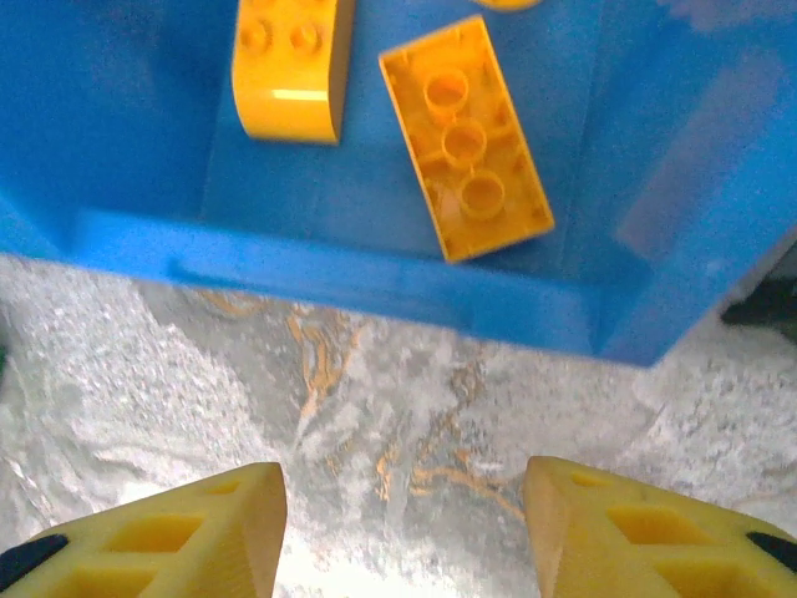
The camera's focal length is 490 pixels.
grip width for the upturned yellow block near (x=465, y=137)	3 centimetres
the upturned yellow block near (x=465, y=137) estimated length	6 centimetres
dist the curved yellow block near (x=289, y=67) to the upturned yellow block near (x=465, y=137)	6 centimetres
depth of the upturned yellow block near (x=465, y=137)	14 centimetres
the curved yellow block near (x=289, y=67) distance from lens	15 centimetres
